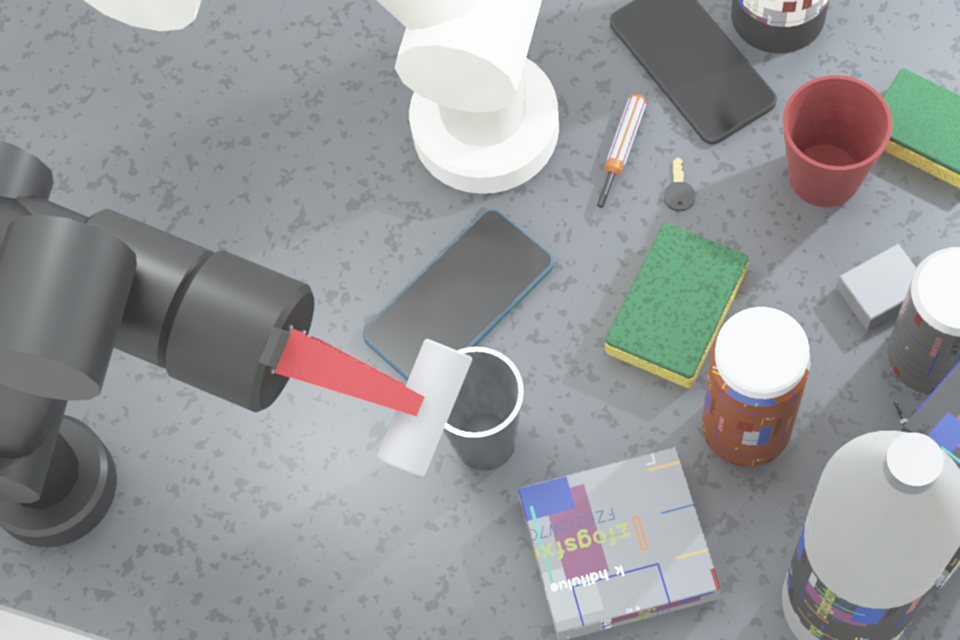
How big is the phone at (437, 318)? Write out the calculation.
Physical size ≈ 14.7 cm
Edge pixels: (390, 365), (525, 233)
Apparent size = √((525 - 390)² + (365 - 233)²) = 189 px
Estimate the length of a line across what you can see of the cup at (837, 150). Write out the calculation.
Physical size ≈ 10.0 cm
Edge pixels: (837, 75), (837, 205)
Apparent size = 205 - 75 = 130 px
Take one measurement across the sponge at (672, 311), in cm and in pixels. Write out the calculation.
Physical size ≈ 11.1 cm
Edge pixels: (645, 369), (707, 239)
Apparent size = √((707 - 645)² + (369 - 239)²) = 144 px
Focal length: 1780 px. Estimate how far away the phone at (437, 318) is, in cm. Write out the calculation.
Depth = focal length × physical size / apparent size = 1780 × 14.7 / 189 = 138.4 cm
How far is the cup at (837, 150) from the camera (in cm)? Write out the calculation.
Depth = focal length × physical size / apparent size = 1780 × 10.0 / 130 = 136.9 cm
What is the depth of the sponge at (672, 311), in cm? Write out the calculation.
Depth = focal length × physical size / apparent size = 1780 × 11.1 / 144 = 137.2 cm
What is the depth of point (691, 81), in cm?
141.1
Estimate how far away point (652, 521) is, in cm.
125.1
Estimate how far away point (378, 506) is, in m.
1.300
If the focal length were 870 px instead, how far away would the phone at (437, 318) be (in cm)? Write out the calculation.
Depth = focal length × physical size / apparent size = 870 × 14.7 / 189 = 67.7 cm
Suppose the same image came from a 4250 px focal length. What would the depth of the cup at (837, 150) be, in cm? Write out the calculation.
Depth = focal length × physical size / apparent size = 4250 × 10.0 / 130 = 326.9 cm
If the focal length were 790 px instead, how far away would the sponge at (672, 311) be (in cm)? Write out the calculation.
Depth = focal length × physical size / apparent size = 790 × 11.1 / 144 = 60.9 cm
